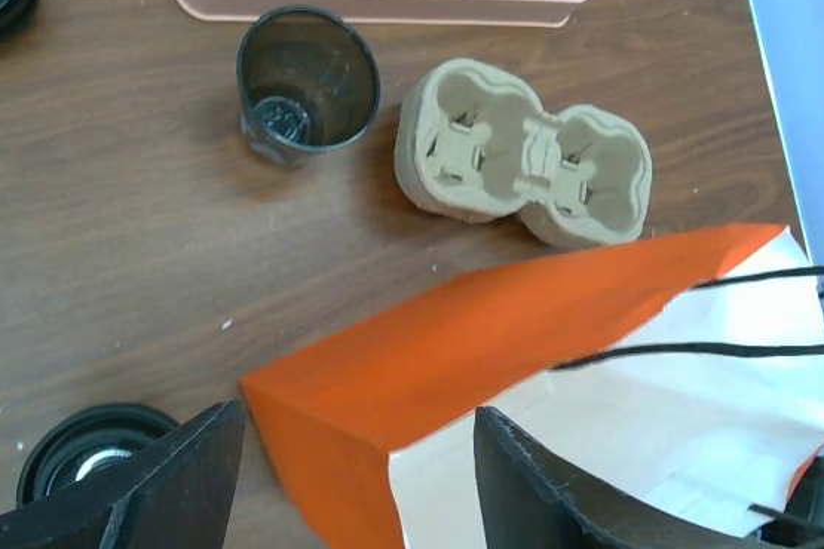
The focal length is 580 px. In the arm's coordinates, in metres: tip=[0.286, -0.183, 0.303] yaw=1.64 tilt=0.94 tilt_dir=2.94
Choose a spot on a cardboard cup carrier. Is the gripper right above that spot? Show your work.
Cardboard cup carrier: pixel (526, 163)
Spot straight below the gripper: (228, 369)
Gap right in the image ≈ 0.206 m
Gap up in the image ≈ 0.155 m
Image right, in the arm's axes = (cos(yaw), sin(yaw)) = (cos(1.64), sin(1.64)) = (-0.069, 0.998)
Image up, in the arm's axes = (-sin(yaw), cos(yaw)) = (-0.998, -0.069)
Move = gap right × image right + gap up × image up = 0.206 × (-0.069, 0.998) + 0.155 × (-0.998, -0.069) = (-0.169, 0.195) m
Goal = tip + move = (0.286, -0.183) + (-0.169, 0.195) = (0.117, 0.012) m
Length of the move = √((-0.169)² + 0.195²) = 0.258 m
Lined up (within 0.02 m)? 0.258 ≥ 0.02, so no
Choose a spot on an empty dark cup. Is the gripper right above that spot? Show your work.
Empty dark cup: pixel (308, 82)
Spot straight below the gripper: (228, 369)
Gap right in the image ≈ 0.047 m
Gap up in the image ≈ 0.207 m
Image right, in the arm's axes = (cos(yaw), sin(yaw)) = (cos(1.64), sin(1.64)) = (-0.069, 0.998)
Image up, in the arm's axes = (-sin(yaw), cos(yaw)) = (-0.998, -0.069)
Move = gap right × image right + gap up × image up = 0.047 × (-0.069, 0.998) + 0.207 × (-0.998, -0.069) = (-0.210, 0.033) m
Goal = tip + move = (0.286, -0.183) + (-0.210, 0.033) = (0.076, -0.150) m
Length of the move = √((-0.210)² + 0.033²) = 0.213 m
Lined up (within 0.02 m)? 0.213 ≥ 0.02, so no
